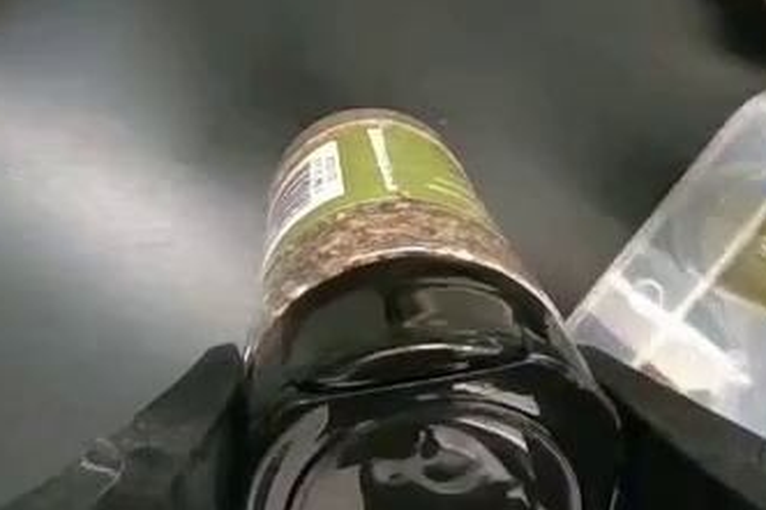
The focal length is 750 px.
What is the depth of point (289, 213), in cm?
12.1
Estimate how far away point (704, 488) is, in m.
0.069
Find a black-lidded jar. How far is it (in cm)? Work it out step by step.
Position in the image: (434, 432)
Opposite edges: (251, 377), (603, 396)
Apparent span = sqrt((603 - 251)^2 + (396 - 377)^2) = 353 px
True span ≈ 3.8 cm
Distance from the camera = focal length * true span / apparent span = 750 * 3.8 / 353 = 8.1 cm
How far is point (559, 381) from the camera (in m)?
0.075
